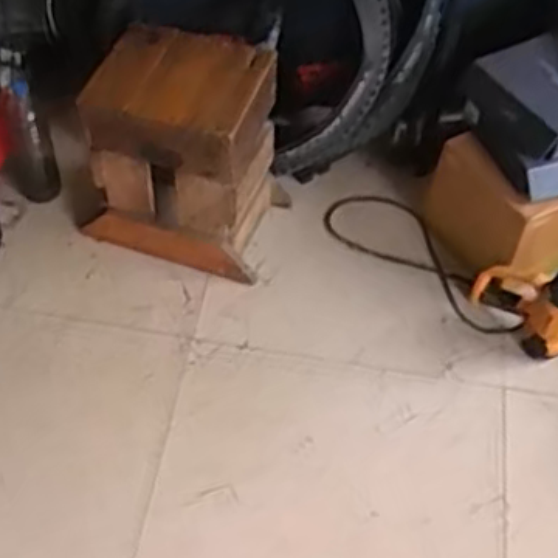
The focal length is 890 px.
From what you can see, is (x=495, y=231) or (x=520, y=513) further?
(x=495, y=231)

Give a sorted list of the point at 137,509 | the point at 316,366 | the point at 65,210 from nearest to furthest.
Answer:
the point at 137,509, the point at 316,366, the point at 65,210

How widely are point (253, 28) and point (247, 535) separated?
1094 mm

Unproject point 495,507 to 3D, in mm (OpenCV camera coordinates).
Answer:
(364, 388, 1554)

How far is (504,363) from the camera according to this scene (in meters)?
1.729

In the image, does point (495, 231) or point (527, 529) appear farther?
point (495, 231)

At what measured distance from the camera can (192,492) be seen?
1.559m

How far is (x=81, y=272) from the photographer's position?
181.1 centimetres

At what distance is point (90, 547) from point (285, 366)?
49.1cm

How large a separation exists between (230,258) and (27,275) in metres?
0.423

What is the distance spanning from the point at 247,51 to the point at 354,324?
572 mm

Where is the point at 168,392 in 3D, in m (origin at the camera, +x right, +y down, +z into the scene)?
(-0.211, 0.215, 1.672)

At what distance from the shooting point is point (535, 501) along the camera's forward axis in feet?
5.186

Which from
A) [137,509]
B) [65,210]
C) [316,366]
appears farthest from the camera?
[65,210]

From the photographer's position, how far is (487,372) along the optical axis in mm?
1716

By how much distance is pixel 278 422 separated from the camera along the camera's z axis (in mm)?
1632

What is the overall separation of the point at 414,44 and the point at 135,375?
0.899 meters

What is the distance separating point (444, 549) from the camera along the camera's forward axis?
4.942ft

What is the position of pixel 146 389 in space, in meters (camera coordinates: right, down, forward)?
(-0.252, 0.209, 1.666)

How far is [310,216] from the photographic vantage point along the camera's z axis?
6.424 ft

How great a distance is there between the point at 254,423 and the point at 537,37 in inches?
36.08

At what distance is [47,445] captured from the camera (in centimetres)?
158.1

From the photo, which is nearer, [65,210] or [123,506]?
[123,506]
